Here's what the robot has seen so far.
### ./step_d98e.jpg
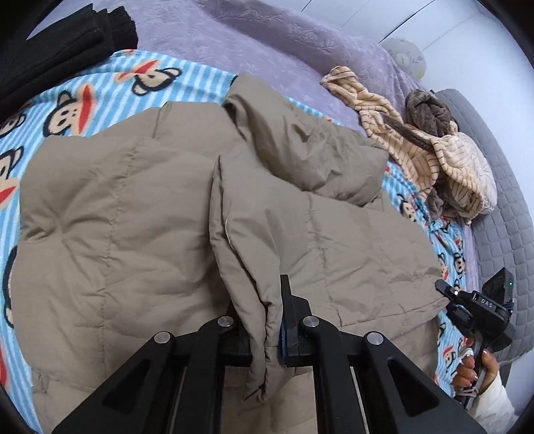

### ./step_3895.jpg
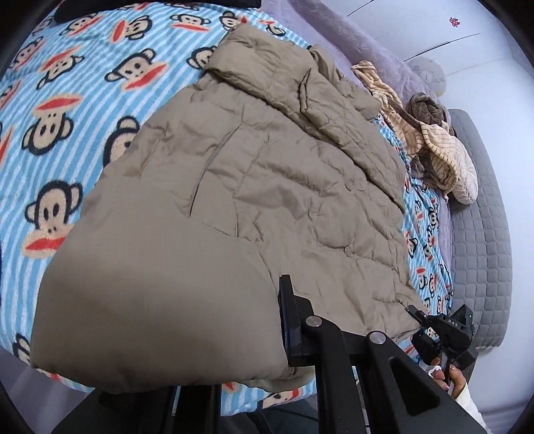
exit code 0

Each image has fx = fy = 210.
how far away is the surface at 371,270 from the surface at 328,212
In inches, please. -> Approx. 5.8 in
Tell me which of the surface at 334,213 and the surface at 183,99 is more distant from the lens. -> The surface at 334,213
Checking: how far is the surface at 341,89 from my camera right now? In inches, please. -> Approx. 15.3 in
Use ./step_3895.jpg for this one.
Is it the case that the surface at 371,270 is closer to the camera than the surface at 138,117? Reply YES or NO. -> NO
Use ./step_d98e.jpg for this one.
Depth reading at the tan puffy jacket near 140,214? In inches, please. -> Approx. 4.5 in
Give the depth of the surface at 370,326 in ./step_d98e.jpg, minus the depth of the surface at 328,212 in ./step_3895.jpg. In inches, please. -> -5.0 in
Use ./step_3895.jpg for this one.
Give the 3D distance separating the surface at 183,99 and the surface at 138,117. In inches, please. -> Approx. 2.3 in
